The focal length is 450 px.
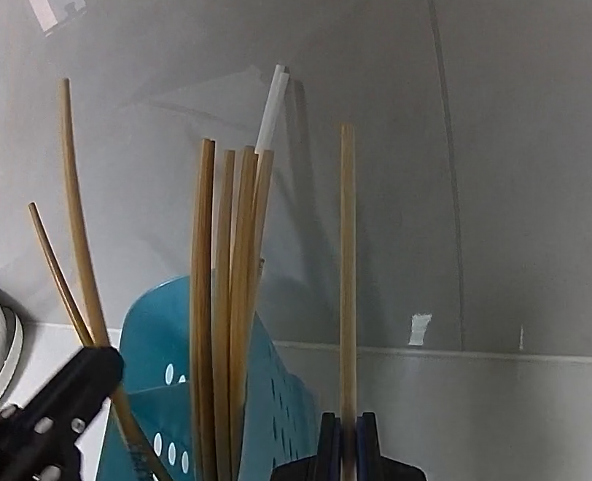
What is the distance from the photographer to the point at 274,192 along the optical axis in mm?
254

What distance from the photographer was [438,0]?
0.505 feet

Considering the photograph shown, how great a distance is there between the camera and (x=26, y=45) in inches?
8.63

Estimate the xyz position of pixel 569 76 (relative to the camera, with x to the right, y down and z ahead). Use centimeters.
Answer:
(10.9, -7.4, 15.4)

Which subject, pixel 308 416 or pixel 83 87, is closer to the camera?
pixel 83 87

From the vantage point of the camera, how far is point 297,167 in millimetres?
237

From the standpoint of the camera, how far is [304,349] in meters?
0.360

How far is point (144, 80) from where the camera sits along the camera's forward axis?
222 millimetres

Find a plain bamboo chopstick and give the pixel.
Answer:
(348, 281)

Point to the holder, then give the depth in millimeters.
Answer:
(155,354), 267 millimeters

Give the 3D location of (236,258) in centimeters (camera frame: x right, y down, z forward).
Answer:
(-2.4, 0.7, 18.1)

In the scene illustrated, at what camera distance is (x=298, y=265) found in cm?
29.5

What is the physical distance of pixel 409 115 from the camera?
19.6 cm

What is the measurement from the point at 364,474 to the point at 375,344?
24.9 cm

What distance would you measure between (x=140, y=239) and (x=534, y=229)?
0.265 m

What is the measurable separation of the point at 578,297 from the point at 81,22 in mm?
328

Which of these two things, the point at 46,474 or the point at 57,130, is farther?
the point at 57,130

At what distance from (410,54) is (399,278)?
0.145 m

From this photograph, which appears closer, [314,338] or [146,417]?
[146,417]
